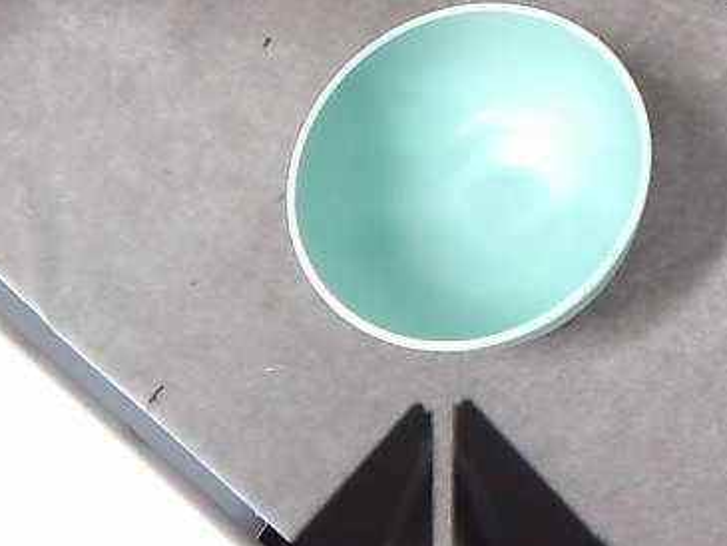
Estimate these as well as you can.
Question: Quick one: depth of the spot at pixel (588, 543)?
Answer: Close to 3.3 in.

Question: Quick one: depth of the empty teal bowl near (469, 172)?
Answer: Close to 13.4 in.

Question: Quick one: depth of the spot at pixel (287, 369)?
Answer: Close to 13.7 in.

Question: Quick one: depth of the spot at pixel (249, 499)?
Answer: Close to 13.3 in.

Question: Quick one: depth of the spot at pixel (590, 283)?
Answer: Close to 10.4 in.

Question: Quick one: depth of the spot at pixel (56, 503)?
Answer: Close to 14.5 in.

